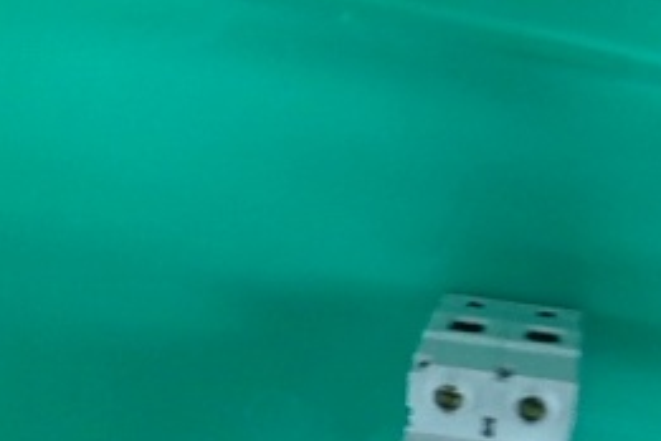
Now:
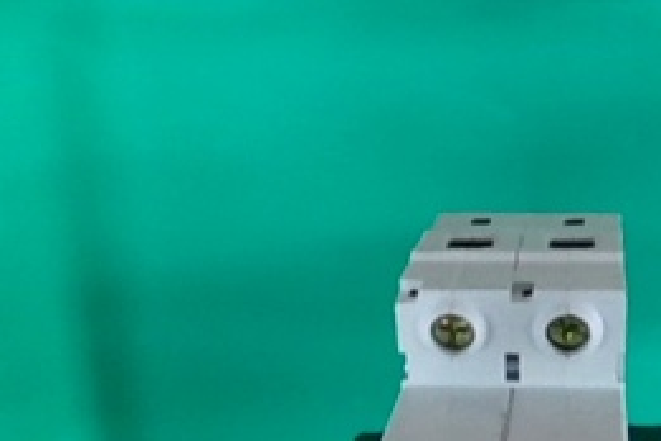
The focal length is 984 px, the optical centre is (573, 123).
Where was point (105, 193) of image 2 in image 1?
out of view
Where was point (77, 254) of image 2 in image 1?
out of view
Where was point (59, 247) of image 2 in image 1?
out of view
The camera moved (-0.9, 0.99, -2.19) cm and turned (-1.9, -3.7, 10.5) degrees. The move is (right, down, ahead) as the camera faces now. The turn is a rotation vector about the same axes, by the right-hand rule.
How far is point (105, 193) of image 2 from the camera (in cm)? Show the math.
Match in image 1: out of view, so can't triangulate
Estimated depth: about 27.8 cm
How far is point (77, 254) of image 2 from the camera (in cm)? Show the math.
Match in image 1: out of view, so can't triangulate
Estimated depth: about 28.3 cm
